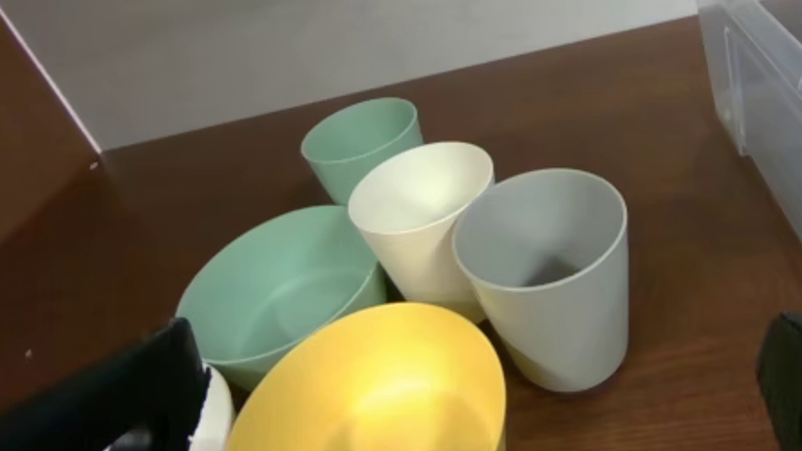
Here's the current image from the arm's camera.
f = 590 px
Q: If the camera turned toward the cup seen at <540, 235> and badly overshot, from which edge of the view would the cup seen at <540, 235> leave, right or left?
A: Left
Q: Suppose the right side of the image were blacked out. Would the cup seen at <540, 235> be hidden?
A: Yes
